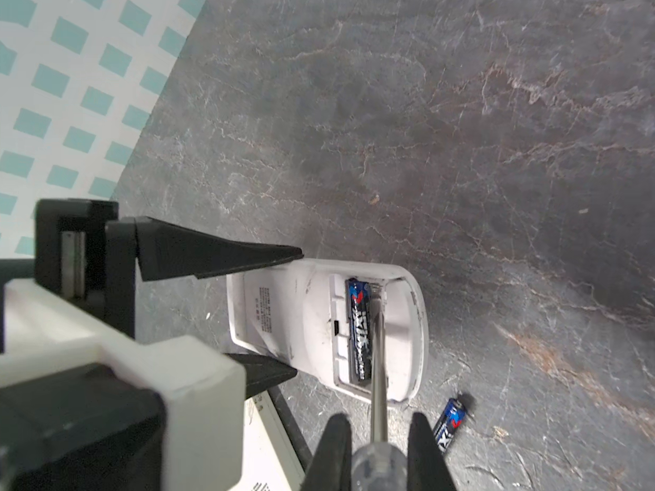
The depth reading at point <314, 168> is 10.8 inches.
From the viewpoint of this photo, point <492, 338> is 6.6 inches away.
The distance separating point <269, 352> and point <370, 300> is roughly 3.3 inches.
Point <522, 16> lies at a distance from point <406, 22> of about 3.2 inches.
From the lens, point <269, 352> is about 8.3 inches away.
